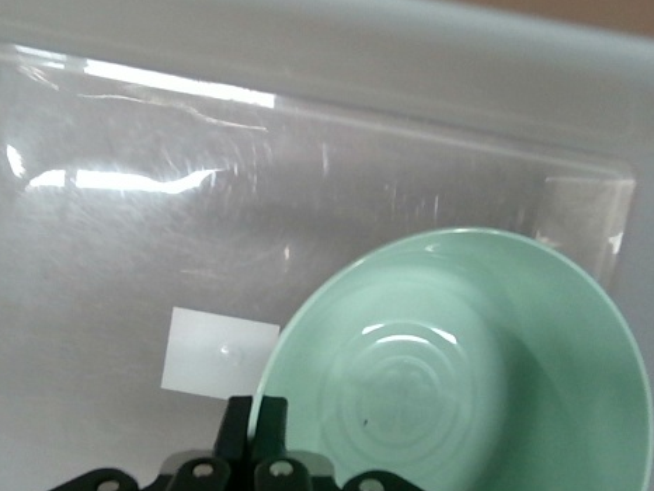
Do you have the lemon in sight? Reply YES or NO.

NO.

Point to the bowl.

<468, 394>

